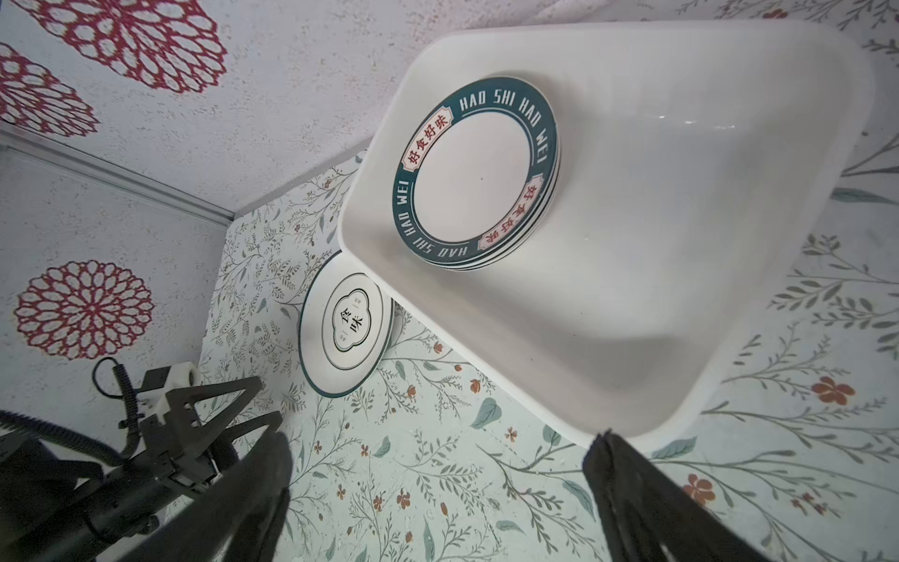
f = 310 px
- Distance of the top plate near (x=475, y=166) from the gripper fingertips?
A) 266 mm
B) 999 mm
C) 515 mm
- A)
